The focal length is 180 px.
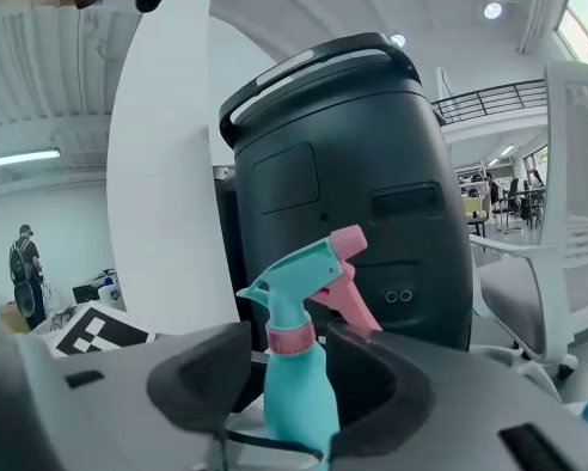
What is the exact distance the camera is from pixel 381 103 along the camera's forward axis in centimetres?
27.3

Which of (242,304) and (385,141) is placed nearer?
(385,141)

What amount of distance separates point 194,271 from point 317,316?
28.4 cm

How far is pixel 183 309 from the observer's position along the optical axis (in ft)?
1.094

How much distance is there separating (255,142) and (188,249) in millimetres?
289

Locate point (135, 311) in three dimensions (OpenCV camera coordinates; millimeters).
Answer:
(-303, 147, 261)

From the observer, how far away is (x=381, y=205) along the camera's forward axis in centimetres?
29.0

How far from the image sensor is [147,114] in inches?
11.37

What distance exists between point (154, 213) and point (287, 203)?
0.903ft

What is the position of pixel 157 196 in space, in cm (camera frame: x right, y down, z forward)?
(-28.2, -8.1, 31.3)

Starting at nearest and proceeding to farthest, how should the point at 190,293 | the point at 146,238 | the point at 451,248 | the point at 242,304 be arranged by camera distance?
the point at 451,248, the point at 146,238, the point at 190,293, the point at 242,304

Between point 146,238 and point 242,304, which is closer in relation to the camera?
point 146,238

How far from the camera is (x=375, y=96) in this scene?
0.274m

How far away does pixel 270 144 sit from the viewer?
0.371 m

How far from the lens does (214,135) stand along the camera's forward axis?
47.4 cm

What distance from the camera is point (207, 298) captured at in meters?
0.378

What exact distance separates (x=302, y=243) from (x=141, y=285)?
1.089 ft

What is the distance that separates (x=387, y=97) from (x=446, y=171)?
0.172 meters

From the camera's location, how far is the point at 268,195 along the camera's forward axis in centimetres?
38.7

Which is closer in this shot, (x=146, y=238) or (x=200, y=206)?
(x=146, y=238)

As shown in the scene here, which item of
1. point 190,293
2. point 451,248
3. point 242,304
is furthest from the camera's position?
point 242,304

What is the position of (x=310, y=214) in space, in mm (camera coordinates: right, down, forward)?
(31, -40, 345)

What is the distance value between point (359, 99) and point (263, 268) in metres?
0.413
